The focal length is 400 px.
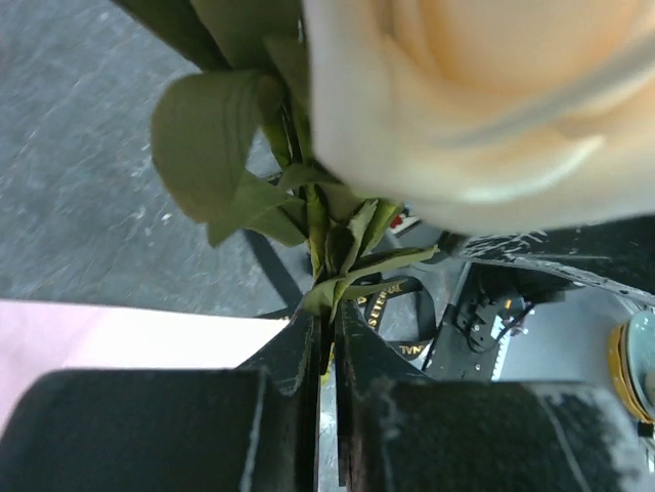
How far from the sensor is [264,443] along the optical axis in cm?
4.0

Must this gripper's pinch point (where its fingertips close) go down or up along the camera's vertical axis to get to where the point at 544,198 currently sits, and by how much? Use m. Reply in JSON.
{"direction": "up", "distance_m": 0.029}

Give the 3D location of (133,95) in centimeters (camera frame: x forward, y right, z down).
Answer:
(41.0, -20.6, -15.6)

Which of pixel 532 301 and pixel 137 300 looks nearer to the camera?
pixel 137 300

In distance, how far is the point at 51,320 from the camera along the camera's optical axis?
0.318m

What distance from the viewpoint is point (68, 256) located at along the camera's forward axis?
13.40 inches

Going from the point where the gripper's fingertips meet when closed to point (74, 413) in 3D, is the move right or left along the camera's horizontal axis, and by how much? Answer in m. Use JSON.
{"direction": "left", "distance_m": 0.019}

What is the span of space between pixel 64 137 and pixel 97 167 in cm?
3.7

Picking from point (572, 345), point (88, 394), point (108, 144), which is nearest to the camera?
point (88, 394)

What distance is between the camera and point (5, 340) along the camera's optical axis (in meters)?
0.301

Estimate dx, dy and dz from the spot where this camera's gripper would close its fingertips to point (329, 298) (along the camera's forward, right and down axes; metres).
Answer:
(-0.024, 0.000, -0.003)

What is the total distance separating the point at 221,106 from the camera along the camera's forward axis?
0.244 feet

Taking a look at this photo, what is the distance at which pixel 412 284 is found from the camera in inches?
21.10

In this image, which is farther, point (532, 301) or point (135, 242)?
point (532, 301)

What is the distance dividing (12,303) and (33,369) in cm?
5.4

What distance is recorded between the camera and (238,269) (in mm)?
421

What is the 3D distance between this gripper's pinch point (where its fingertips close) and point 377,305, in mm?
358

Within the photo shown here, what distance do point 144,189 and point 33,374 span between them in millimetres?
183

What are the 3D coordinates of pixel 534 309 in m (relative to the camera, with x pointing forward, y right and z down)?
(0.683, 0.346, 0.105)

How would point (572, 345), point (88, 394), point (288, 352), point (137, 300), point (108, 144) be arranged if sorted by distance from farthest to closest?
point (572, 345)
point (108, 144)
point (137, 300)
point (288, 352)
point (88, 394)

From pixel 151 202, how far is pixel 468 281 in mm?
447

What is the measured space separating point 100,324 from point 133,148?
0.572 feet

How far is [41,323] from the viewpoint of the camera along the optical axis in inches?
12.40

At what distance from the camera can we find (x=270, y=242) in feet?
1.467

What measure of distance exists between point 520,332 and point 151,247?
0.560 meters

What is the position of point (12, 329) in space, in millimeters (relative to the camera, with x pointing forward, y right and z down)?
(305, -247, 63)

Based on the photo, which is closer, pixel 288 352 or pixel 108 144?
pixel 288 352
